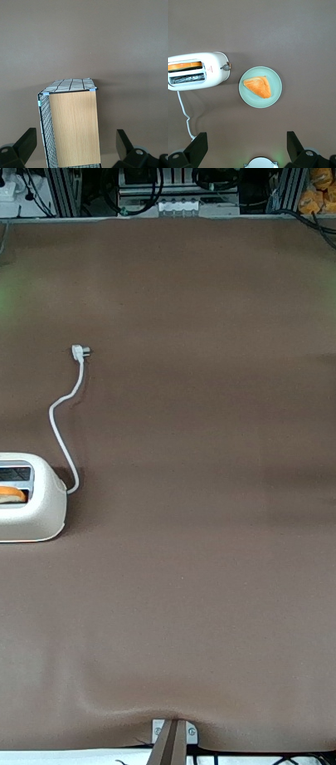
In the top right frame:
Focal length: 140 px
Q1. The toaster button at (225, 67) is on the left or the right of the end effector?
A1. Going by the photo, left.

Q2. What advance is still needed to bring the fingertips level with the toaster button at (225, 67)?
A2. 14.0 inches from the fingertips.

